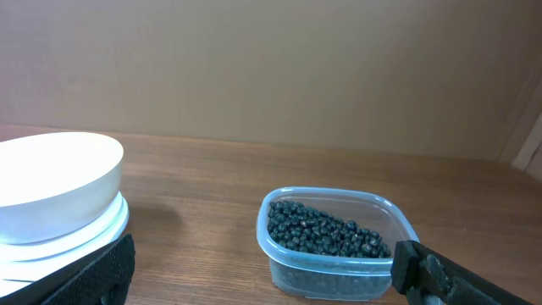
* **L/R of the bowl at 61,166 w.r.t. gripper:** Left
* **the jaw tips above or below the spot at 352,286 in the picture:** Above
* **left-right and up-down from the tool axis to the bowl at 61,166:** Left: 284 millimetres, down: 101 millimetres
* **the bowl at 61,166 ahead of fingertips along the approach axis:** 255 millimetres
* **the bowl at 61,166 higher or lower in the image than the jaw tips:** Higher
